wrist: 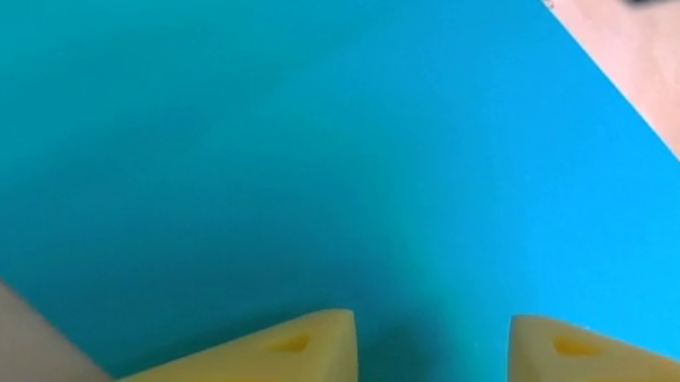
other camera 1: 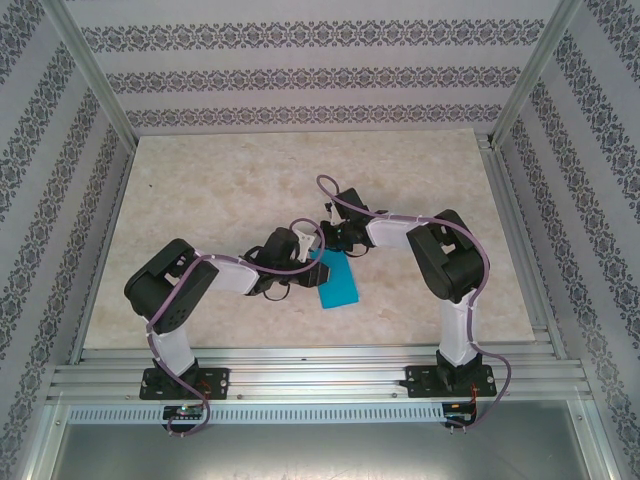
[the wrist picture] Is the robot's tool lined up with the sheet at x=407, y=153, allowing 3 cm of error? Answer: Yep.
